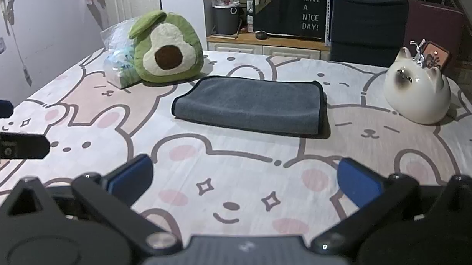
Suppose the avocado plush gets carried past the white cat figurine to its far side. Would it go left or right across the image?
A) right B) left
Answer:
A)
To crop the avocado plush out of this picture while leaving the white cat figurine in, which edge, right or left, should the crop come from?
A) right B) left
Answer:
B)
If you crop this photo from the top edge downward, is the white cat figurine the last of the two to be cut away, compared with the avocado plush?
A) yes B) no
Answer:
A)
